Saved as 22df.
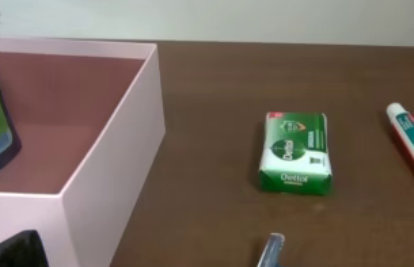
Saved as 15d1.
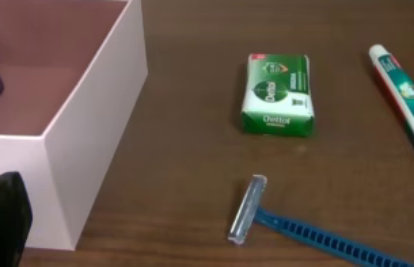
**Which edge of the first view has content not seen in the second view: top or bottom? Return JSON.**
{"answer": "top"}

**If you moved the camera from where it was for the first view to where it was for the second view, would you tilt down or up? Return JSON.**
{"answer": "down"}

